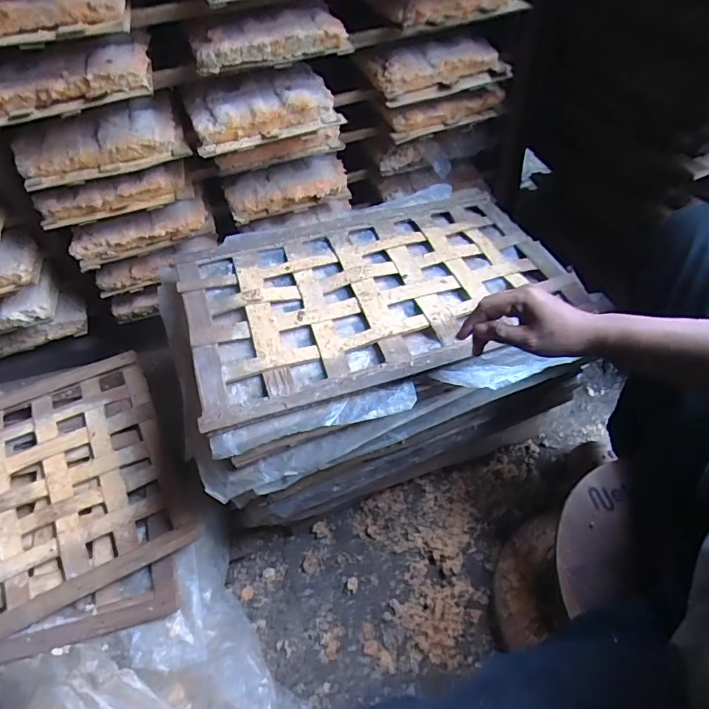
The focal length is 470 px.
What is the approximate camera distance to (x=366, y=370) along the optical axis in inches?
23.35

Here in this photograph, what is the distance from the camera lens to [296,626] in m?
0.711

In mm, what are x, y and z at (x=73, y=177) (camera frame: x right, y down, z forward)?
(-403, -254, 674)

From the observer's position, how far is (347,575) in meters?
0.750

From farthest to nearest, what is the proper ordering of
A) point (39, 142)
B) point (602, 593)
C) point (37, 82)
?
point (39, 142)
point (37, 82)
point (602, 593)

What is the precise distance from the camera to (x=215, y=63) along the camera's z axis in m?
0.651

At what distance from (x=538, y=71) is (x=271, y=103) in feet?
1.428

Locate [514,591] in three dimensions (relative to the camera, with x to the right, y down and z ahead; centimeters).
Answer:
(24.3, 36.0, 71.4)

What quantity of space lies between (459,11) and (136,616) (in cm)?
102.4

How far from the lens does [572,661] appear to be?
0.403 meters

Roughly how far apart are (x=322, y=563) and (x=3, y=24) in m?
0.834

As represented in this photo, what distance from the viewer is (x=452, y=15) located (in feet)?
2.523

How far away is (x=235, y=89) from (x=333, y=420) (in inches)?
21.88

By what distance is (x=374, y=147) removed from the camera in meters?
0.863

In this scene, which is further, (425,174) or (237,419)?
(425,174)

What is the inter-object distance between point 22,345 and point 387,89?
81.2 centimetres

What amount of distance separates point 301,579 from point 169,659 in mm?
218

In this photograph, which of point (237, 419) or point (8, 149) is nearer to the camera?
point (237, 419)

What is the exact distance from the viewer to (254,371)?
23.45 inches

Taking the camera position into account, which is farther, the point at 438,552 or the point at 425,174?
the point at 425,174

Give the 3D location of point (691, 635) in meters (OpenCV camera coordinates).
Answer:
(0.247, 0.205, 0.343)

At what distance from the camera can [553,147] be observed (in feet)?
3.165

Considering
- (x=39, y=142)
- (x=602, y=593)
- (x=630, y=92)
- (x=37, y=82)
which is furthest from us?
(x=630, y=92)
